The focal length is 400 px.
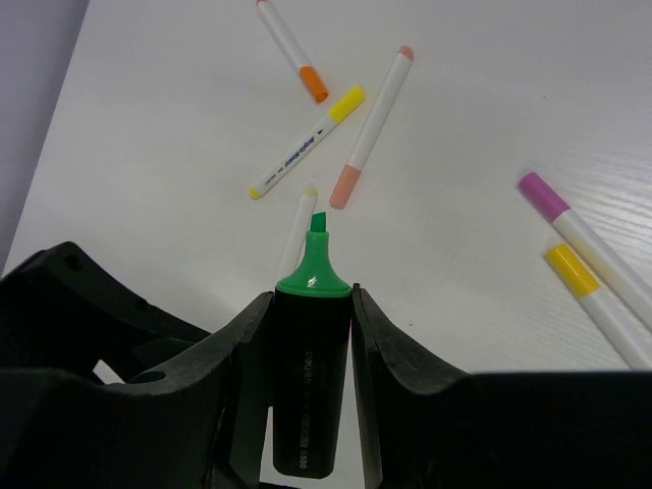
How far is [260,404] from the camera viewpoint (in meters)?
0.100

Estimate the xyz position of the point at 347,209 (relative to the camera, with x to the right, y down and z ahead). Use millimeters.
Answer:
(15, -28, 297)

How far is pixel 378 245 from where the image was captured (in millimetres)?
282

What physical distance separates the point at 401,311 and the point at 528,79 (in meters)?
0.166

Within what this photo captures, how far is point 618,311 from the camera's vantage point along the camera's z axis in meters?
0.209

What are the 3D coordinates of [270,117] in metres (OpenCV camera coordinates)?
(-0.049, -0.110, 0.340)

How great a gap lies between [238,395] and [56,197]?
518 millimetres

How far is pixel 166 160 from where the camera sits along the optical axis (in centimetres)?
39.6

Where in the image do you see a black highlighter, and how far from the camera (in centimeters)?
(306,392), 13.7 centimeters

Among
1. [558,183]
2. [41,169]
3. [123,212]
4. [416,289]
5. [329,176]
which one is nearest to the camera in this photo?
[558,183]

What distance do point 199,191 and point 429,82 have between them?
0.720 feet

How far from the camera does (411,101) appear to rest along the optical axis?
28.3 centimetres

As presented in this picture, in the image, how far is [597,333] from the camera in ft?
0.712

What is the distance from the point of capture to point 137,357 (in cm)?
16.7

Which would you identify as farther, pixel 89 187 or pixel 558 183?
pixel 89 187

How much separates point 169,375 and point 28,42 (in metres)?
0.596

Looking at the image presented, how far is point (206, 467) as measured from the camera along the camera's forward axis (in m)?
0.064

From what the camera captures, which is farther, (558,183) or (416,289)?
(416,289)
